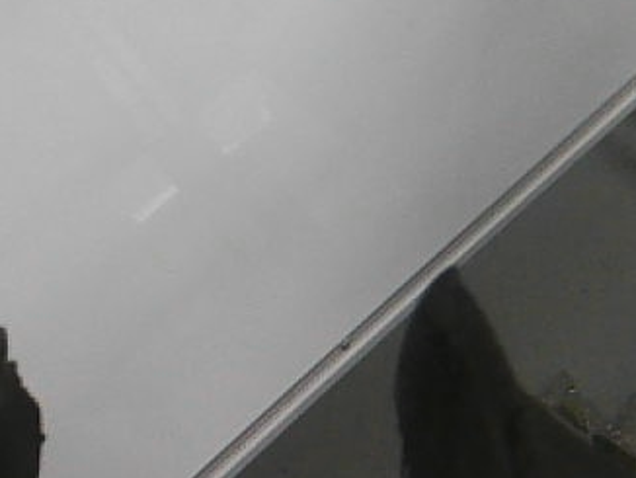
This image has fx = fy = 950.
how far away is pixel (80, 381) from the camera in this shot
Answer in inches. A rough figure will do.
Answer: 16 in
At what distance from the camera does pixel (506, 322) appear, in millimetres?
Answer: 1250 mm
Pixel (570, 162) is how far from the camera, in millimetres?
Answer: 528 mm
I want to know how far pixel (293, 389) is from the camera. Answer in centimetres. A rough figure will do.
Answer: 48 cm
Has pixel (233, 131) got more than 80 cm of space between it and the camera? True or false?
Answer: false
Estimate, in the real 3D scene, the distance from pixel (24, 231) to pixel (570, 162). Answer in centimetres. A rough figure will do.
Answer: 30 cm
